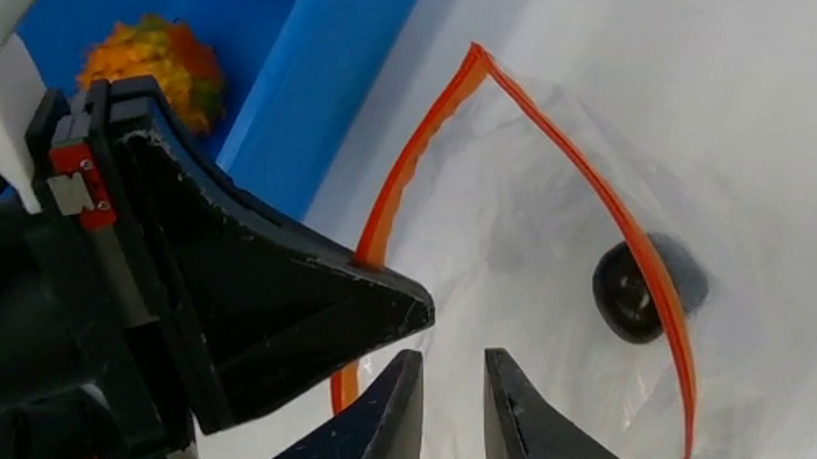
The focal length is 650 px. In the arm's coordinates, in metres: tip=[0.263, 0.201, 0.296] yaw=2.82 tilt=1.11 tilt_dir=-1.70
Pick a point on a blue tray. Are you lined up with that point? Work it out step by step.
Blue tray: pixel (301, 38)
Where the gripper would land if lowered straight down: (620, 387)
Error right in the picture ≈ -0.166 m
Error up in the picture ≈ 0.209 m
Picture right, in the arm's axes = (cos(yaw), sin(yaw)) = (cos(2.82), sin(2.82)) = (-0.949, 0.316)
Picture up, in the arm's axes = (-sin(yaw), cos(yaw)) = (-0.316, -0.949)
Move = error right × picture right + error up × picture up = -0.166 × (-0.949, 0.316) + 0.209 × (-0.316, -0.949) = (0.091, -0.251) m
New position = tip + move = (0.263, 0.201) + (0.091, -0.251) = (0.354, -0.050) m
Length of the move = √(0.091² + (-0.251)²) = 0.267 m
Lined up (within 0.02 m)? 0.267 ≥ 0.02, so no
